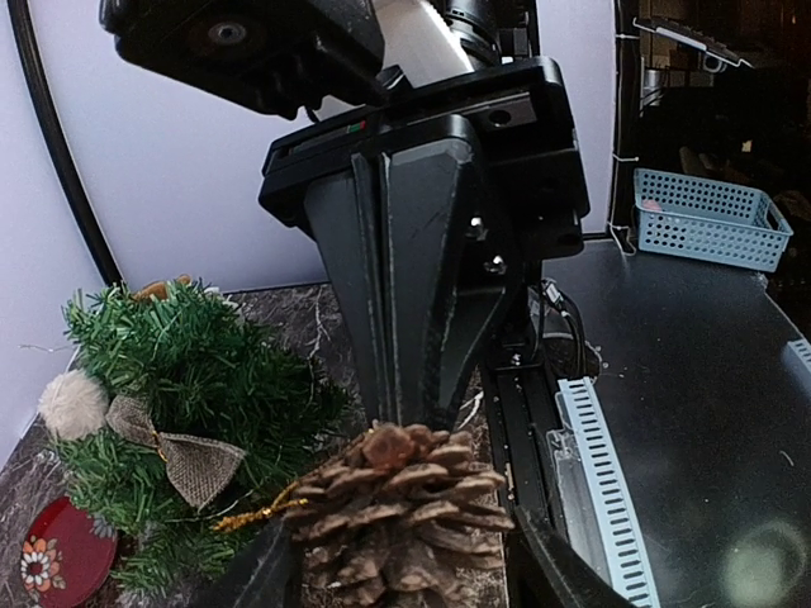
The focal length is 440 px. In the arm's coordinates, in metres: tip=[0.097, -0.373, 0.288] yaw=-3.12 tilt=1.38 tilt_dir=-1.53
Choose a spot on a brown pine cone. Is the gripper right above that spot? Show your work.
Brown pine cone: pixel (389, 522)
Where the gripper would land: (405, 536)
Offset right in the image: about -0.001 m
Offset up in the image: about -0.006 m, after correcting for the viewing angle (in raw pixels, the point is above the landing spot)
Image right, in the arm's axes = (cos(yaw), sin(yaw)) = (cos(-3.12), sin(-3.12)) = (-1.000, -0.022)
Image up, in the arm's axes = (-sin(yaw), cos(yaw)) = (0.022, -1.000)
Move = offset right * image right + offset up * image up = -0.001 * (-1.000, -0.022) + (-0.006) * (0.022, -1.000) = (0.001, 0.006) m
New position = tip + move = (0.097, -0.373) + (0.001, 0.006) = (0.098, -0.367) m
Distance to move = sqrt(0.001^2 + 0.006^2) = 0.006 m
Lined up (within 0.02 m)? 0.006 < 0.02, so yes
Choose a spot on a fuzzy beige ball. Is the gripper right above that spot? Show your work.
Fuzzy beige ball: pixel (74, 402)
Where the gripper would land: (405, 536)
Offset right in the image: about -0.218 m
Offset up in the image: about 0.103 m
Image right, in the arm's axes = (cos(yaw), sin(yaw)) = (cos(-3.12), sin(-3.12)) = (-1.000, -0.022)
Image up, in the arm's axes = (-sin(yaw), cos(yaw)) = (0.022, -1.000)
Move = offset right * image right + offset up * image up = -0.218 * (-1.000, -0.022) + 0.103 * (0.022, -1.000) = (0.220, -0.098) m
New position = tip + move = (0.097, -0.373) + (0.220, -0.098) = (0.317, -0.471) m
Distance to move = sqrt(0.220^2 + (-0.098)^2) = 0.241 m
Lined up (within 0.02 m)? 0.241 >= 0.02, so no
